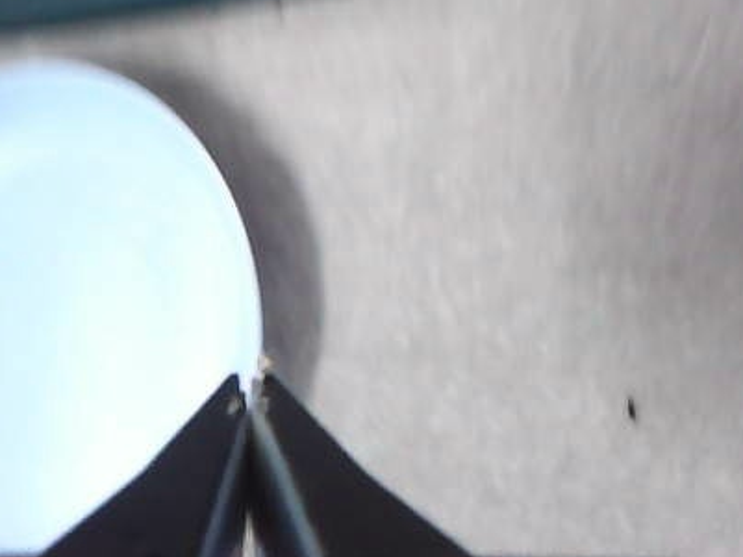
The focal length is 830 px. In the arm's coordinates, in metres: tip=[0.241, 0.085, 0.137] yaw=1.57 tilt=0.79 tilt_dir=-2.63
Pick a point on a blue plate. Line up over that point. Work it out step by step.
Blue plate: at (13, 313)
Going straight down, the gripper lands at: (451, 465)
Offset right in the image ≈ -0.153 m
Offset up in the image ≈ 0.053 m
Image right, in the arm's axes = (cos(yaw), sin(yaw)) = (cos(1.57), sin(1.57)) = (0.001, 1.000)
Image up, in the arm's axes = (-sin(yaw), cos(yaw)) = (-1.000, 0.001)
Move = offset right × image right + offset up × image up = -0.153 × (0.001, 1.000) + 0.053 × (-1.000, 0.001) = (-0.053, -0.153) m
New position = tip + move = (0.241, 0.085) + (-0.053, -0.153) = (0.188, -0.068) m
Distance to move = √((-0.053)² + (-0.153)²) = 0.162 m
Lined up to begin with (within 0.02 m)? 0.162 ≥ 0.02, so no
